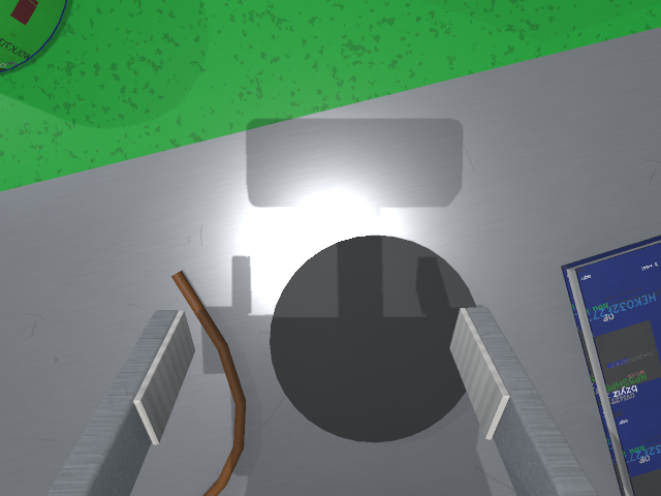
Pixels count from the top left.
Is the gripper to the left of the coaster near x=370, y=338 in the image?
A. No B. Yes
B
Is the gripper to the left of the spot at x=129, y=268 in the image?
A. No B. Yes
A
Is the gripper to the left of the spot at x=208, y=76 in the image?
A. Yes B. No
B
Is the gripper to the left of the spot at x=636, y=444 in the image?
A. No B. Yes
B
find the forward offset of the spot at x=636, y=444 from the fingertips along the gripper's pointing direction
2.2 centimeters
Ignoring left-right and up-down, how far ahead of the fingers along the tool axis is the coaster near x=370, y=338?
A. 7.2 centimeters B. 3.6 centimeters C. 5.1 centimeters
C
